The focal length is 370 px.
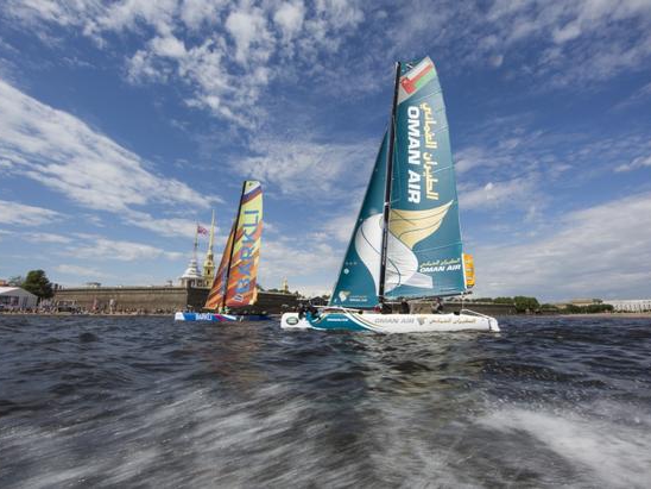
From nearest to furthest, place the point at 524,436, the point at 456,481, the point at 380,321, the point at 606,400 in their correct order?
the point at 456,481 → the point at 524,436 → the point at 606,400 → the point at 380,321

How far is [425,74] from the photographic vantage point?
2010 cm

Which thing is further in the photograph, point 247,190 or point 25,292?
point 25,292

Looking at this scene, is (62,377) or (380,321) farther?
(380,321)

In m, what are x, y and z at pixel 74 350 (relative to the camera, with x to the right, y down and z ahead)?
(-7.40, 3.12, 11.31)

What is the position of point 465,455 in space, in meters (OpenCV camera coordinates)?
(1.20, 1.80, 3.17)

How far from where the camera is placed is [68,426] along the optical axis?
4312 millimetres

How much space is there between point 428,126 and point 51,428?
19370 millimetres

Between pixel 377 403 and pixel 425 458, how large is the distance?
181cm

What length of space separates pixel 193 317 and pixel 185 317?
4.09ft

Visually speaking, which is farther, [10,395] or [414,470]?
[10,395]

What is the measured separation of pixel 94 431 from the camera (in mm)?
4142

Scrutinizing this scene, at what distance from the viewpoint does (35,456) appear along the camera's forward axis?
348 cm

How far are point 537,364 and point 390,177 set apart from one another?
13.2 metres

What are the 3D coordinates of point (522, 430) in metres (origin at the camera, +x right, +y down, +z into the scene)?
(2.03, 1.91, 3.79)

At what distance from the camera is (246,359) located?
923cm

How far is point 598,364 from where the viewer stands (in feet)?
26.7

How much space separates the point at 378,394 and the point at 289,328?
13.9 m

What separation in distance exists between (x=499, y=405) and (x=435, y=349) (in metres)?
6.48

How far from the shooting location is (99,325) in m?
31.1

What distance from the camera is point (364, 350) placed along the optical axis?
11.0 meters

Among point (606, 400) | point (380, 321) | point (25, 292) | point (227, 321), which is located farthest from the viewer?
point (25, 292)

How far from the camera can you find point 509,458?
10.2 ft
